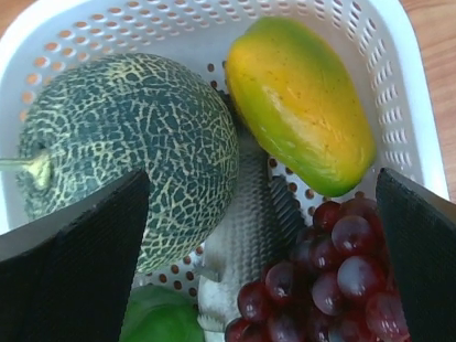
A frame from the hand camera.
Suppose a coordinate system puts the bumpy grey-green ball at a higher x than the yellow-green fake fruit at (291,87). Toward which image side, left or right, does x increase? Left.
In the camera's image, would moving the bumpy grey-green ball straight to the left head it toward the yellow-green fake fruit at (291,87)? No.
